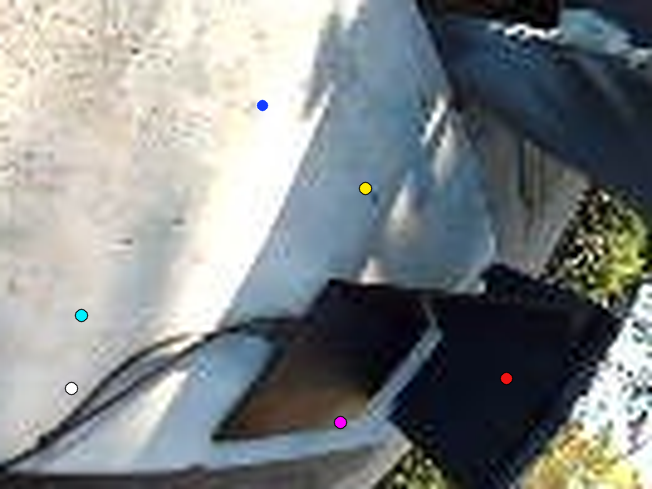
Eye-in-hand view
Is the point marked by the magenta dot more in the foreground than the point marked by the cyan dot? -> No.
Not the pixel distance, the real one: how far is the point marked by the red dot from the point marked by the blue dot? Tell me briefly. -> They're about 0.679 metres apart.
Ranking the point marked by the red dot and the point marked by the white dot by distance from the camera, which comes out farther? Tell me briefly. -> That would be the point marked by the red dot.
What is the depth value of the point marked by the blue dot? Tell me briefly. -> About 0.252 metres.
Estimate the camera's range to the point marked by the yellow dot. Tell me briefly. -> That's 0.377 metres.
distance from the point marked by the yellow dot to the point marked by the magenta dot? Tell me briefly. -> Around 0.440 metres.
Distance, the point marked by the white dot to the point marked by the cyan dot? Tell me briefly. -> ~0.075 metres
